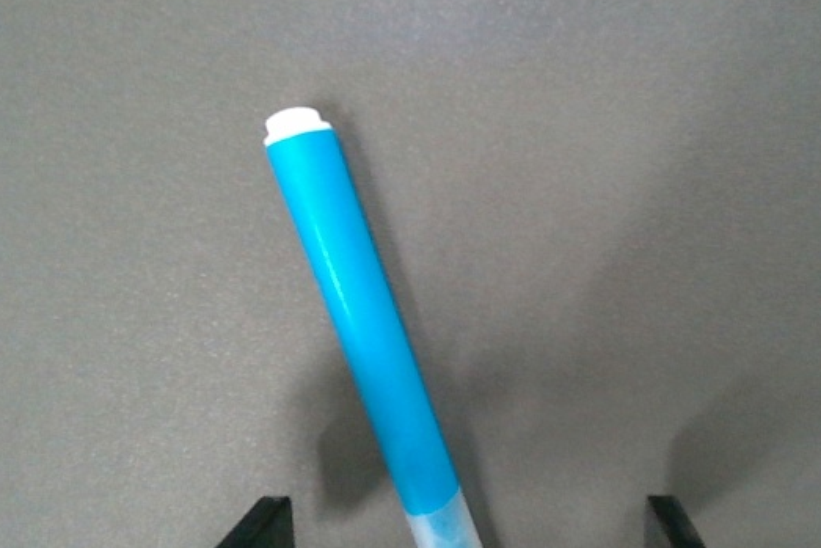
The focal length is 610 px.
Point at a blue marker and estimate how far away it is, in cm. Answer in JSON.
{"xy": [302, 145], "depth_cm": 12.9}
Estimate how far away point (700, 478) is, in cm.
15.9
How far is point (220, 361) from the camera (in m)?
0.15
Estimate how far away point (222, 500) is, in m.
0.16
